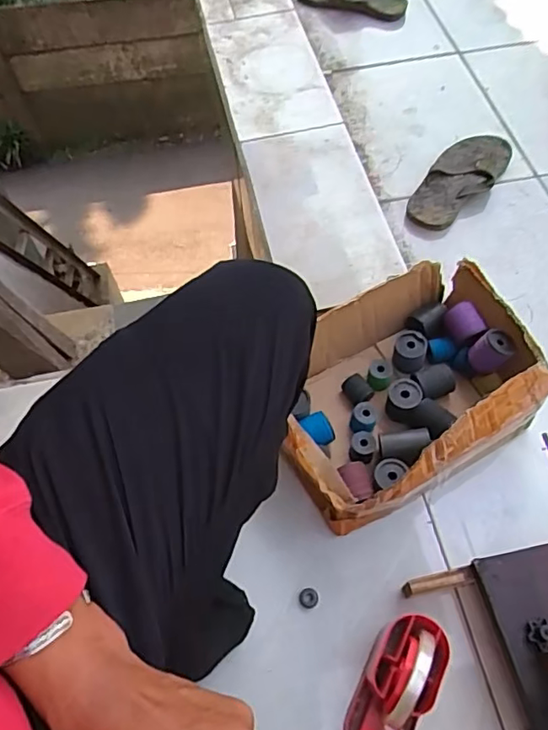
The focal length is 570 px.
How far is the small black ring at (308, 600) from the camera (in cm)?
68.1
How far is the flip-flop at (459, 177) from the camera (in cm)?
102.4
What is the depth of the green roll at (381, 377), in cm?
80.8
